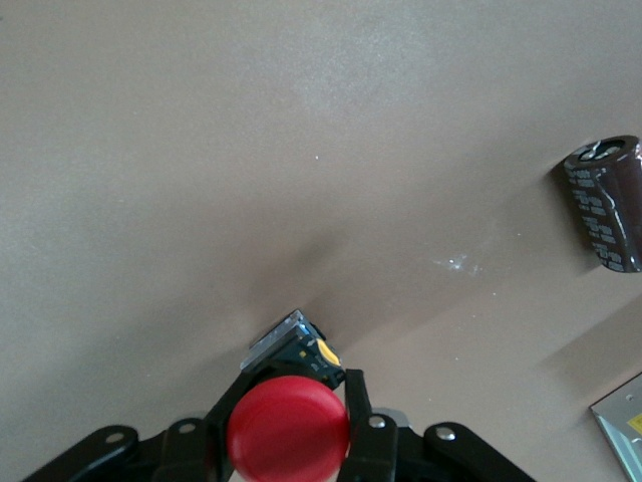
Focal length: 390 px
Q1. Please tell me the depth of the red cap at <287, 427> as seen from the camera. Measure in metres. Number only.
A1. 0.123

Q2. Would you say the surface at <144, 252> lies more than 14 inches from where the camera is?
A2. no

